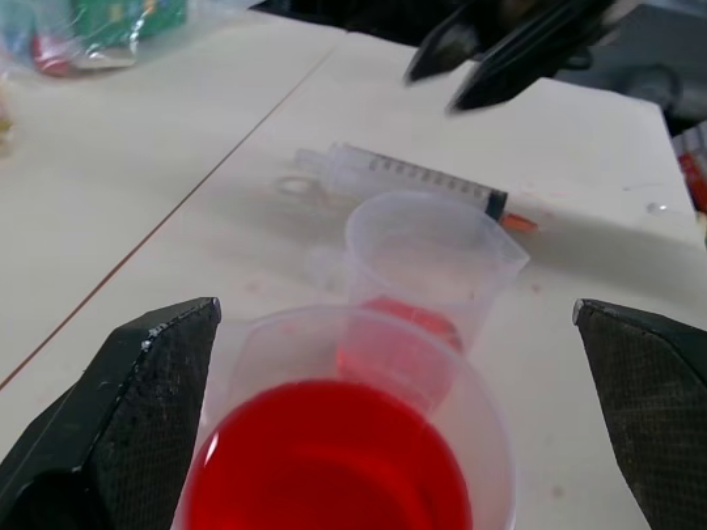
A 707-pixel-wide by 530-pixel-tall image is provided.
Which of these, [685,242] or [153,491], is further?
[685,242]

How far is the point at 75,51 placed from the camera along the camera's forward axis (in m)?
0.461

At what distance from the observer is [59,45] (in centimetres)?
45.3

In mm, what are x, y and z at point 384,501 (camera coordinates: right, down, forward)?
(11, 87, 187)

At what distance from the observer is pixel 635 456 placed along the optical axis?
8.0 centimetres

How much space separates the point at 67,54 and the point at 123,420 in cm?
50.1

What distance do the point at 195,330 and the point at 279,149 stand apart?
0.362 m

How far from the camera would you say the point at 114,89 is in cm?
47.3

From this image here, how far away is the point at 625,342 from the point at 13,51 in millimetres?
573

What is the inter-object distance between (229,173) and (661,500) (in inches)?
14.51

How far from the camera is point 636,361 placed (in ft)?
0.261

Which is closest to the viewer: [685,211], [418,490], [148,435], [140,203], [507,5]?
[148,435]

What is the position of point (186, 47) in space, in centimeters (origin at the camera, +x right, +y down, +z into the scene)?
(-18.2, -23.7, 56.2)

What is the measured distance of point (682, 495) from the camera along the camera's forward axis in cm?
6.8

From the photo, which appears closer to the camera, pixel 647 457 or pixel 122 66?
pixel 647 457

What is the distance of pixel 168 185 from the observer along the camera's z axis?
0.376m

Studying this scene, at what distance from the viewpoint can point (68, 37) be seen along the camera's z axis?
456 millimetres

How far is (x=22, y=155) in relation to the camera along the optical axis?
38.0 centimetres

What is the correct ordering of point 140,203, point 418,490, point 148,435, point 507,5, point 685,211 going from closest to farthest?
point 148,435, point 418,490, point 507,5, point 140,203, point 685,211

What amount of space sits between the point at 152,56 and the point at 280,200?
273mm

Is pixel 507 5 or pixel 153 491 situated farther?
pixel 507 5

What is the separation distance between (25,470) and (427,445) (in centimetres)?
14.7

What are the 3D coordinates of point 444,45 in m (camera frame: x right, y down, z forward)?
(0.046, -0.112, 0.265)
